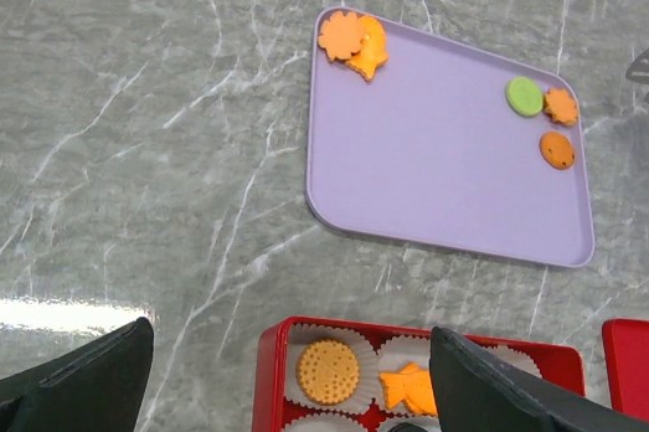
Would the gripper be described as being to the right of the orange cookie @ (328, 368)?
nope
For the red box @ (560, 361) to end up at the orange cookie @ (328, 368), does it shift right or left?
left
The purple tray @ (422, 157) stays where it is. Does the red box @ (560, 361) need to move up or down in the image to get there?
up
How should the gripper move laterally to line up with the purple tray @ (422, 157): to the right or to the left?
right
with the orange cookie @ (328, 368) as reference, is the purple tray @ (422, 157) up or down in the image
up
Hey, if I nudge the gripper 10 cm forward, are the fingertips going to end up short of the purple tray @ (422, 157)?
yep
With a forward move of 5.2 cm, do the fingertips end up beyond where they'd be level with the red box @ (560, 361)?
nope
